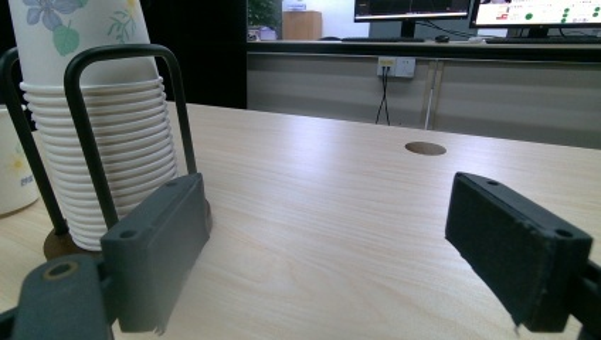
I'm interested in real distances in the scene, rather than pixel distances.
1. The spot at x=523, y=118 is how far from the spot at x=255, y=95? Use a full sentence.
The straight-line distance between the spot at x=255, y=95 and the spot at x=523, y=118 is 135.6cm.
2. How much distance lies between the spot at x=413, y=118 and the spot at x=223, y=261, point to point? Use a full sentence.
The spot at x=413, y=118 and the spot at x=223, y=261 are 148.7cm apart.
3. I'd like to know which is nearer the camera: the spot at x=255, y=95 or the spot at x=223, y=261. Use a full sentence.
Measured from the camera, the closer of the spot at x=255, y=95 and the spot at x=223, y=261 is the spot at x=223, y=261.
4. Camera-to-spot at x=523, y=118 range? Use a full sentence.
The range from the camera to the spot at x=523, y=118 is 132.9cm.
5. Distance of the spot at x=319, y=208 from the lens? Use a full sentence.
By my estimate, the spot at x=319, y=208 is 25.7cm from the camera.
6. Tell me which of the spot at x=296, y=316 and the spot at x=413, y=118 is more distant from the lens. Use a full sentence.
Of the spot at x=296, y=316 and the spot at x=413, y=118, the more distant from the viewpoint is the spot at x=413, y=118.
